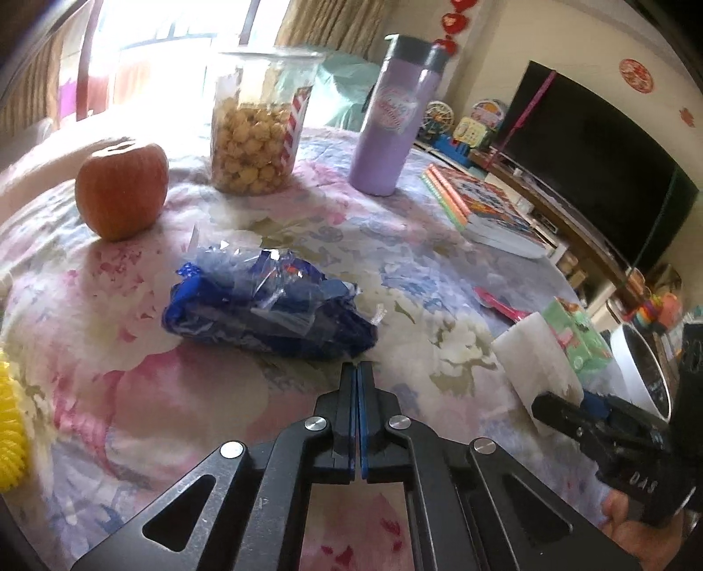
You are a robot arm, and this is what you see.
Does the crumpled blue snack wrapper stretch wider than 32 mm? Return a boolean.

True

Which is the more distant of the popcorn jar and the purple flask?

The purple flask.

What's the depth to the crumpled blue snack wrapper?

114 mm.

